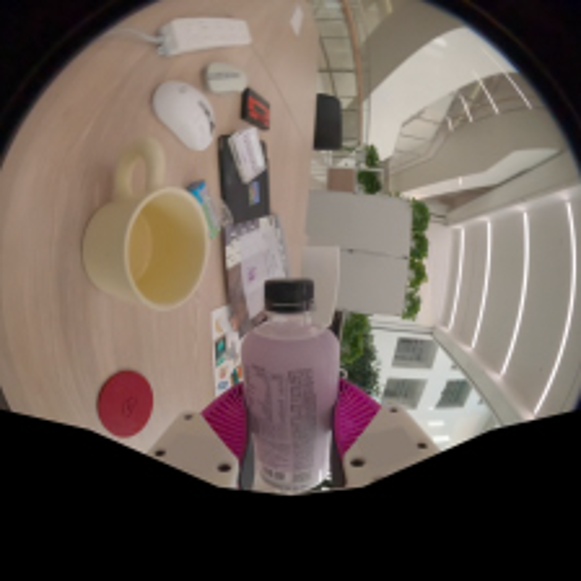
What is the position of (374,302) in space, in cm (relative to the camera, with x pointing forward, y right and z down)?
(286.1, 109.5, 17.1)

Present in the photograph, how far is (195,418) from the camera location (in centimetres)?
8.7

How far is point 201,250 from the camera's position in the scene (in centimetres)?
19.0

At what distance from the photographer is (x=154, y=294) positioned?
6.25 inches

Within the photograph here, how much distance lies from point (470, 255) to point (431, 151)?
10.460 ft

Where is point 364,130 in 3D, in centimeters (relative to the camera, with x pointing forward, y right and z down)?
(382.4, 157.1, -343.0)

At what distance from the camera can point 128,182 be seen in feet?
0.46

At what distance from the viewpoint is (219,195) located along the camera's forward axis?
326mm

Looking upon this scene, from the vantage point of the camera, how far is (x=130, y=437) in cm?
16.8

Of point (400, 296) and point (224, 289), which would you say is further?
point (400, 296)

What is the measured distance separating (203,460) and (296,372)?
5.7cm

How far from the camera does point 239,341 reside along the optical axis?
18.59 inches

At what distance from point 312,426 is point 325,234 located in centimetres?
296.8

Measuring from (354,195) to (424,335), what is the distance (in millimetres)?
5059

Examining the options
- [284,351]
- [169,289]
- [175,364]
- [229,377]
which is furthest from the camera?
[229,377]

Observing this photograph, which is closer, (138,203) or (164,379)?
(138,203)

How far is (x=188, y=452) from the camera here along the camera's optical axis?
0.208 feet

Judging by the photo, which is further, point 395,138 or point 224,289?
point 395,138

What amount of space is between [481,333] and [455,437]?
3.03 m

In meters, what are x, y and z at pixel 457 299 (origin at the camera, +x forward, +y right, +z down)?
(5.557, 5.082, 0.317)

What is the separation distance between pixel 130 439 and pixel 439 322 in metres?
7.77

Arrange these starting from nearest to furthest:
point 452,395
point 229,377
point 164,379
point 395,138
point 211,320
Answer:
point 164,379
point 211,320
point 229,377
point 395,138
point 452,395

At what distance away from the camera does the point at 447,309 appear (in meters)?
5.93
